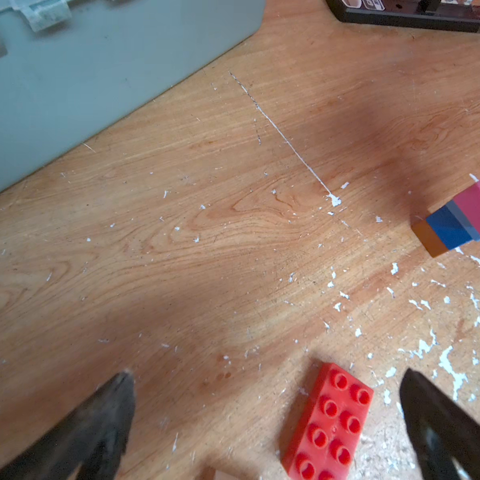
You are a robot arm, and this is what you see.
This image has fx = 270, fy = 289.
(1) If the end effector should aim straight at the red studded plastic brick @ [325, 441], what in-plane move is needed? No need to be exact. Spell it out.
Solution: Thirty-six millimetres right / eighty-eight millimetres down.
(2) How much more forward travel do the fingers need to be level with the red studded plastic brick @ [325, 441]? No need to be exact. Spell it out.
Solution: Twenty-eight millimetres.
